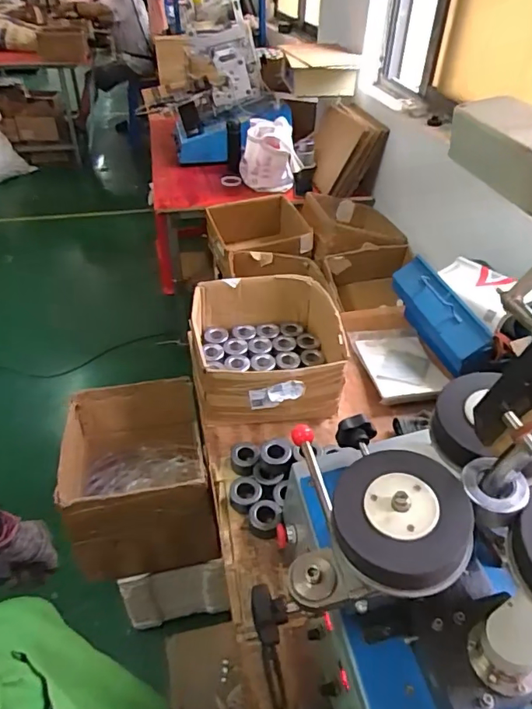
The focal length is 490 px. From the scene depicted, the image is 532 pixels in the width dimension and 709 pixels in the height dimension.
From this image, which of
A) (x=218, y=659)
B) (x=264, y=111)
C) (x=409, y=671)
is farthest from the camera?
(x=264, y=111)

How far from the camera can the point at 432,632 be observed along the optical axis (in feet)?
1.780

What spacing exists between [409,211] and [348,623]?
1670 mm

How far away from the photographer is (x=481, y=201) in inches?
70.06

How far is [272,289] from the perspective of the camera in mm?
1245

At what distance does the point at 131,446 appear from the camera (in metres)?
1.301

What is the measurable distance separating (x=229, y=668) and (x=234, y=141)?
187.3 centimetres

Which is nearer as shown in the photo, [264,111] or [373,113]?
[373,113]

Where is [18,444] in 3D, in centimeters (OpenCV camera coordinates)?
(-92.1, 33.3, 182.2)

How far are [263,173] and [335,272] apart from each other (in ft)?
1.827

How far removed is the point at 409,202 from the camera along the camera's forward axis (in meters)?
1.911

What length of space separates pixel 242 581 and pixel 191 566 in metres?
0.395

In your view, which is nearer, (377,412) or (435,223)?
(377,412)

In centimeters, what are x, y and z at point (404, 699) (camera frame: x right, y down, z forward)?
(15.7, 39.2, 56.0)

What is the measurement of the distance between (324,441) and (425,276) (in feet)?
1.630

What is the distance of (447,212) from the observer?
1859mm

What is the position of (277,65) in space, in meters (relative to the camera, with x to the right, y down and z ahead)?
(0.055, -1.398, 2.344)

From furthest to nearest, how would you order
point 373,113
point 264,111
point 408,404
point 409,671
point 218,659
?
point 264,111, point 373,113, point 218,659, point 408,404, point 409,671

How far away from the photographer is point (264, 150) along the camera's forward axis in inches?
73.52

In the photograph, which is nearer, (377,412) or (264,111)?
(377,412)

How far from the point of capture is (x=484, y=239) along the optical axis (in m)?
1.844

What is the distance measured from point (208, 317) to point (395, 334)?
0.512 m

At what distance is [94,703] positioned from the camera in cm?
61.4
